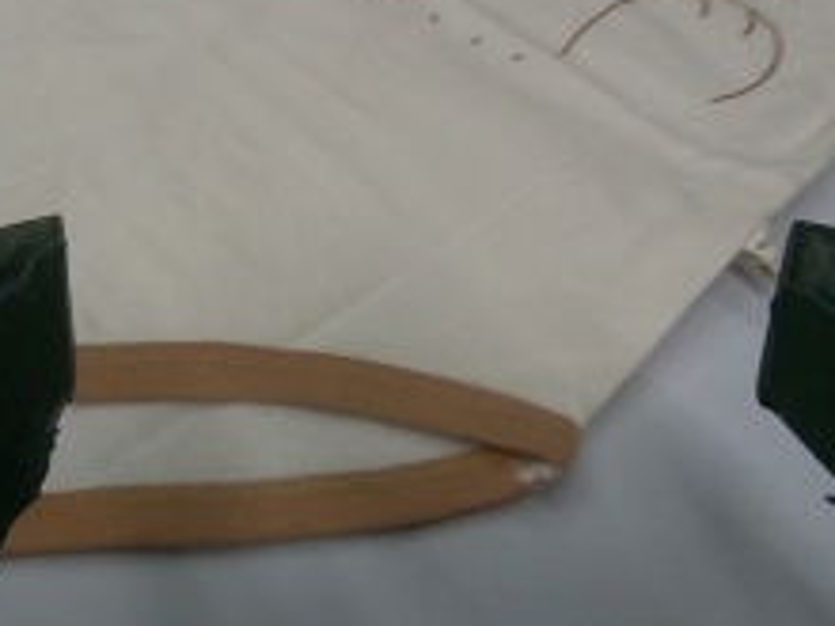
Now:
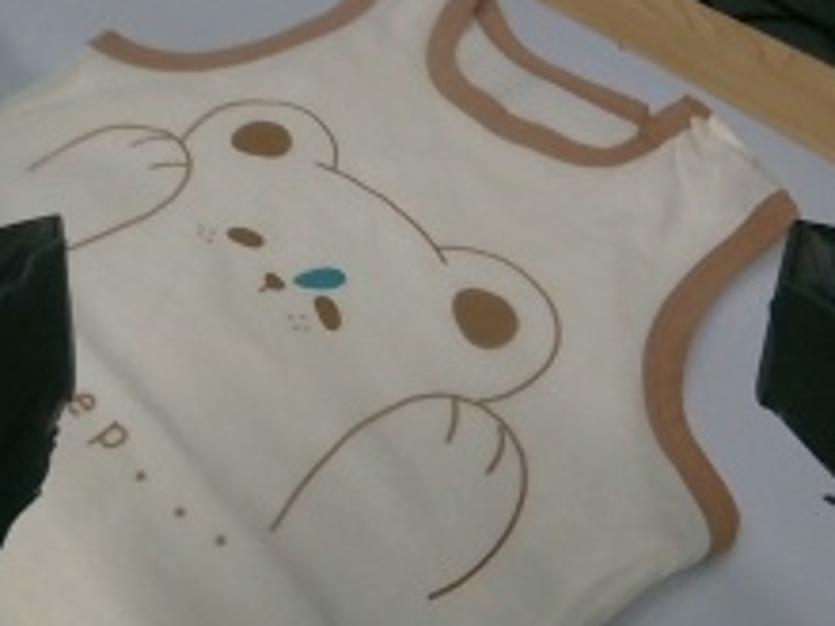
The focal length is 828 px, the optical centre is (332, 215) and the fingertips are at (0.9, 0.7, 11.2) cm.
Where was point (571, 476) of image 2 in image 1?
[821, 39]
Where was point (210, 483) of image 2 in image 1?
[500, 24]
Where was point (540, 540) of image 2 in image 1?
[804, 71]
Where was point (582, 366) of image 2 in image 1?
out of view
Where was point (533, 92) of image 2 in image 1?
out of view
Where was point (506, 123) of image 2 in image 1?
out of view
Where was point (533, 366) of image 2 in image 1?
out of view
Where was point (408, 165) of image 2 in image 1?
out of view
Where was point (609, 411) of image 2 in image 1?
out of view
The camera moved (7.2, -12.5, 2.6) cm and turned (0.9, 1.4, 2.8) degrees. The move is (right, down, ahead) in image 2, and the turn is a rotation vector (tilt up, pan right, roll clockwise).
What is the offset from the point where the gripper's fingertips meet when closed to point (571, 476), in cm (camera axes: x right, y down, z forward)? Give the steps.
Same point in image 1: (821, 39)
Lens distortion: small
Without the rotation = (821, 39) rotated by (-0.9, -1.4, -2.8) degrees = (784, 32)
Disparity in y = 32 - 476 = -444 px
Pixels from centre = 32 - 215 = -183 px
Depth = (focal length × move down - pixels from centre × move ahead) / disparity = (828 × (-12.5) - (-183) × 2.6) / (-444) = (-10350 - (-475.8)) / (-444) = -9874.2 / (-444) = 22.2 cm
Right of the camera = (x - centre x) × depth / focal length = (571 - 332) × 22.2 / 828 = 6.4 cm
Down from the camera = (y - centre y) × depth / focal length = (476 - 215) × 22.2 / 828 = 7.0 cm
From the fingertips = (right, down, depth) - fingertips = (6.4, 7.0, 22.2) - (0.9, 0.7, 11.2) = (5.5, 6.3, 11.0) cm
Between the fingers? no
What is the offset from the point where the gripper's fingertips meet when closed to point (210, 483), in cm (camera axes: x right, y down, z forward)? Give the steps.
Same point in image 1: (500, 24)
Lens distortion: small
Without the rotation = (500, 24) rotated by (-0.9, -1.4, -2.8) degrees = (469, 31)
Disparity in y = 31 - 483 = -452 px
Pixels from centre = 31 - 215 = -184 px
Depth = (focal length × move down - pixels from centre × move ahead) / disparity = (828 × (-12.5) - (-184) × 2.6) / (-452) = (-10350 - (-478.4)) / (-452) = -9871.6 / (-452) = 21.8 cm
Right of the camera = (x - centre x) × depth / focal length = (210 - 332) × 21.8 / 828 = -3.2 cm
Down from the camera = (y - centre y) × depth / focal length = (483 - 215) × 21.8 / 828 = 7.1 cm
From the fingertips = (right, down, depth) - fingertips = (-3.2, 7.1, 21.8) - (0.9, 0.7, 11.2) = (-4.1, 6.4, 10.6) cm
Between the fingers? no
